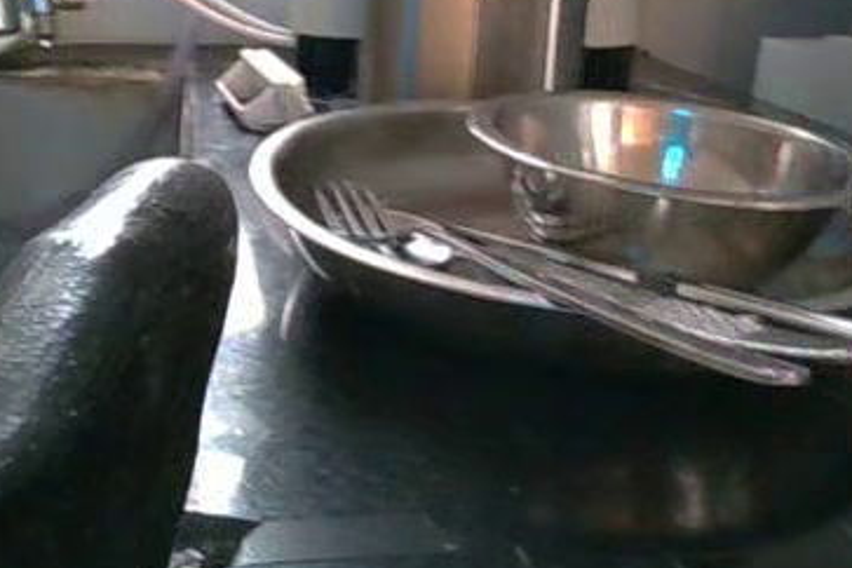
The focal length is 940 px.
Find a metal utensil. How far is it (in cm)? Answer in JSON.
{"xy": [353, 207], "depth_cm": 30.1}
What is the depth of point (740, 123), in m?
0.30
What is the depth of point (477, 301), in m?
0.21
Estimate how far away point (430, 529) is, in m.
0.18
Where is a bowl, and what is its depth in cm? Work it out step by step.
Pixel: (686, 219)
Endpoints: (503, 156), (831, 216)
Size in pixels = sqrt((831 - 503)^2 + (216 - 156)^2) = 333 px
Real size: about 8.5 cm
Distance = focal length * real size / size in pixels = 940 * 8.5 / 333 = 24.0 cm
